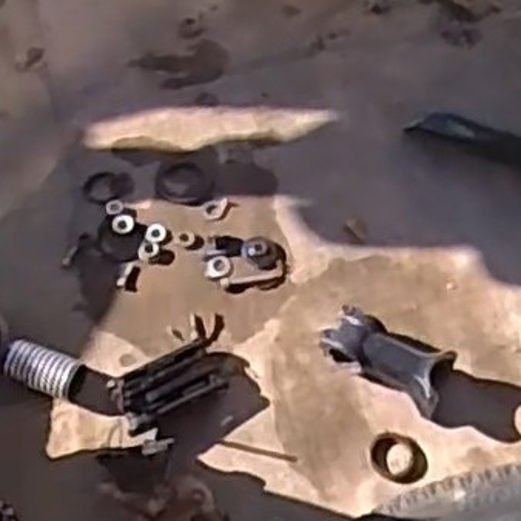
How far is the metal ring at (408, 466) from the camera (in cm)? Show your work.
Opposite edges: (369, 458), (427, 458)
Actual size ≈ 4.5 cm
Size in the image = 427 − 369 = 58 px
Focal length ≈ 960 px
Distance from the camera = focal length × actual size / size in the image = 960 × 4.5 / 58 = 74.5 cm
